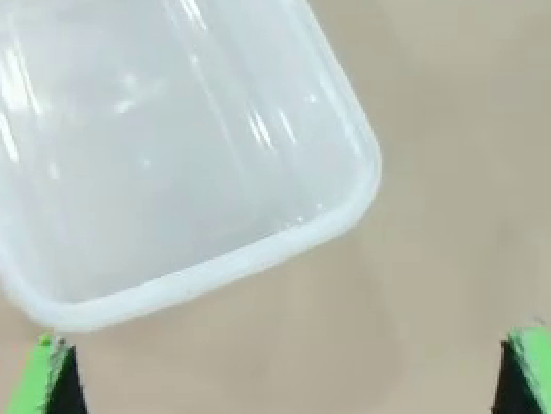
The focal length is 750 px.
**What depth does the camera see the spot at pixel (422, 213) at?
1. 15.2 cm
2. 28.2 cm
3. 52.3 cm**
3

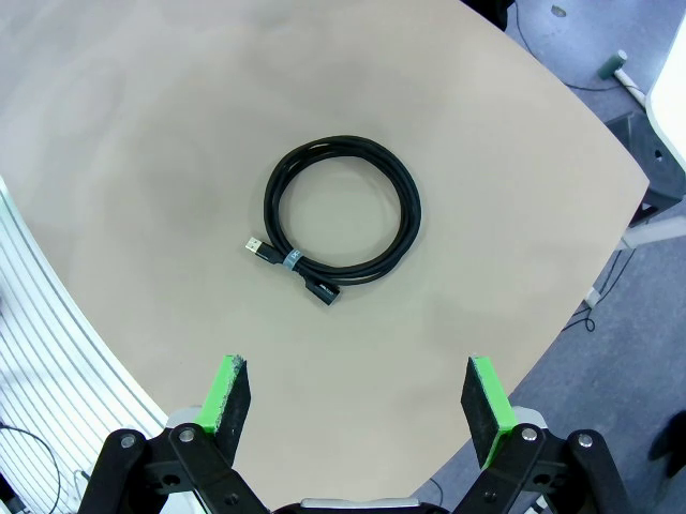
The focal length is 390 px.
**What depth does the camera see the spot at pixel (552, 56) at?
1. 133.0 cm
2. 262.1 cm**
1

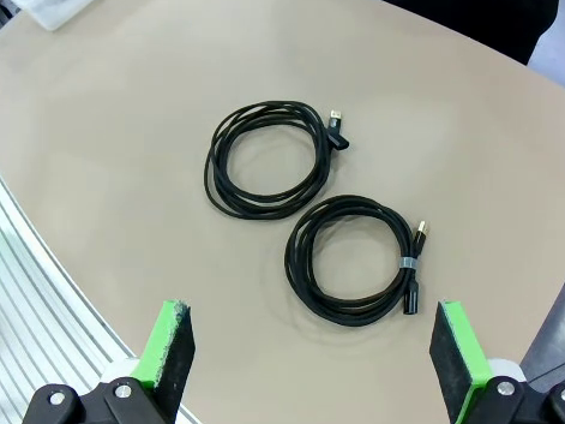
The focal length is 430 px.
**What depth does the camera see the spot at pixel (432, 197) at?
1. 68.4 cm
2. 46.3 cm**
2

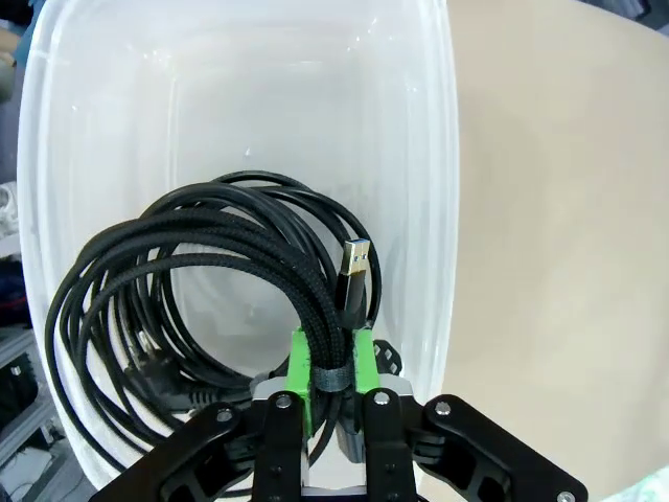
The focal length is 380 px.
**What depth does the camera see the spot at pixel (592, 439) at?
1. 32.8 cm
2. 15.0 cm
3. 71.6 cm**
1

